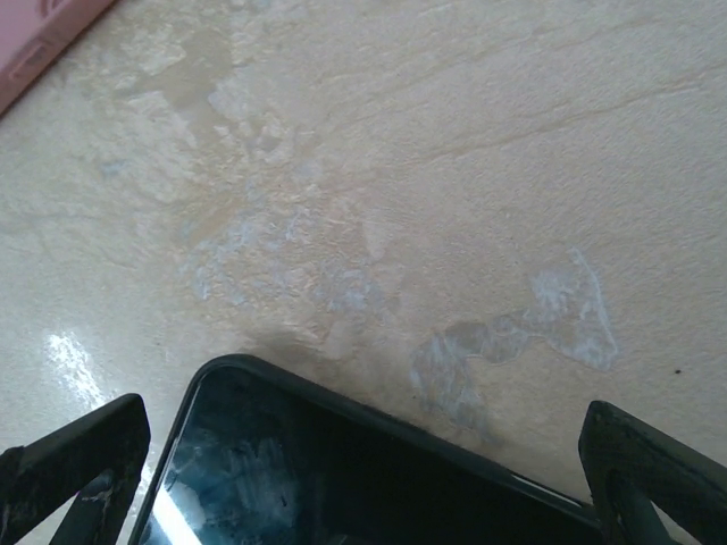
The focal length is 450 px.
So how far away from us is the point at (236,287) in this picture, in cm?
The depth is 14.0 cm.
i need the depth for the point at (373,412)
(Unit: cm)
Somewhere near 12.2 cm.
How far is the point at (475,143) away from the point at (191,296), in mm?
It's about 100 mm.
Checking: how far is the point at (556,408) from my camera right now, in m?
That's 0.118 m.
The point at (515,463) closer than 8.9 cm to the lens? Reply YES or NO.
NO.
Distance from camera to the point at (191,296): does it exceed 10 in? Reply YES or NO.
NO.
